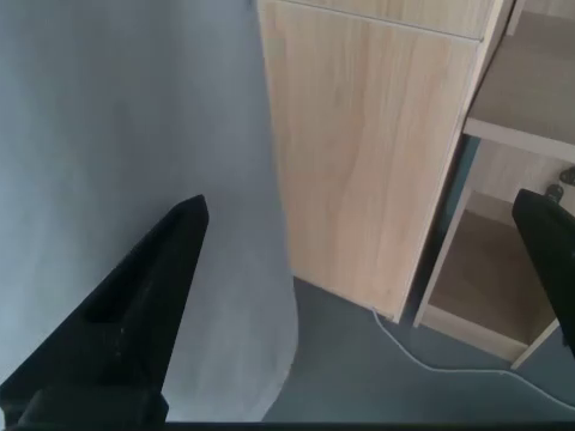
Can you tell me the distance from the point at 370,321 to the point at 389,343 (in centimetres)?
8.0

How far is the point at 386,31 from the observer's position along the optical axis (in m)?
0.554

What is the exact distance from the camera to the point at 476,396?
3.155ft

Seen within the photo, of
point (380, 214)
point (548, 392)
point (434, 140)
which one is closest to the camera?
point (434, 140)

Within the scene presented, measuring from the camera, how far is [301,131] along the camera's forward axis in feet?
2.490

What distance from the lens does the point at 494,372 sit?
994 millimetres

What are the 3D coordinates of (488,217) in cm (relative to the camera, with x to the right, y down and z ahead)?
(62.7, 0.8, 117.5)

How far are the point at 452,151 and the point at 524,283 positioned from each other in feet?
2.062

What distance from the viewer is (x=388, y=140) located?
0.674 metres

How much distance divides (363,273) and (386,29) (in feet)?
1.938

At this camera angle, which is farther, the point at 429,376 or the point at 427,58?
the point at 429,376

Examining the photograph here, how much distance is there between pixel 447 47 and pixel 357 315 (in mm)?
801

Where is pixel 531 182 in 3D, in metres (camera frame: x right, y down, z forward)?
(0.391, -0.053, 0.598)

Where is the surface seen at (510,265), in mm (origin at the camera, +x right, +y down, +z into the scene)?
(636, 143, 1061)

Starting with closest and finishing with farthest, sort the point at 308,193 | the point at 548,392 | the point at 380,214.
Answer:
the point at 380,214 → the point at 308,193 → the point at 548,392

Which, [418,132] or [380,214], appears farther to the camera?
[380,214]

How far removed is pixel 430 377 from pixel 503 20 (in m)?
0.847

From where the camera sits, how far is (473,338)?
1.014 m

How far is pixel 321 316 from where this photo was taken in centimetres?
113.6

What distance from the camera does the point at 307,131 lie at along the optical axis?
0.752 meters

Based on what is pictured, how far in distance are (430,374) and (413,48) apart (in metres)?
0.833

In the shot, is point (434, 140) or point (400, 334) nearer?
point (434, 140)

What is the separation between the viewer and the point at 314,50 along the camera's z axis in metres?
0.631
